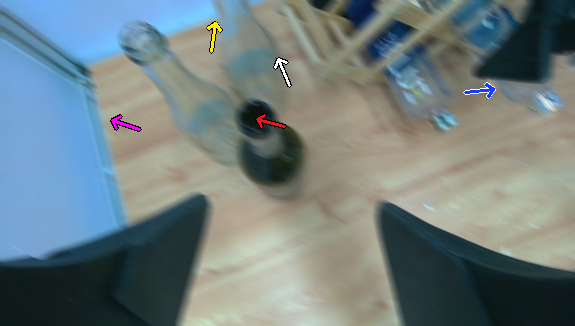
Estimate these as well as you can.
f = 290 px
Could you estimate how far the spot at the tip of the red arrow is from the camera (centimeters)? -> around 22.0 centimeters
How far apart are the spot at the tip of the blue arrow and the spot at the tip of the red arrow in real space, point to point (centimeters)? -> around 49.3 centimeters
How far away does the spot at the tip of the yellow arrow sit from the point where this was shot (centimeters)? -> around 56.6 centimeters
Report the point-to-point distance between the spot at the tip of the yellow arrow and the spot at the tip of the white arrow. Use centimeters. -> around 24.7 centimeters
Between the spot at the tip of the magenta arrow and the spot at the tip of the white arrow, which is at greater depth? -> the spot at the tip of the magenta arrow
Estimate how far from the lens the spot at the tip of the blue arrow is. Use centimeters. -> around 51.4 centimeters
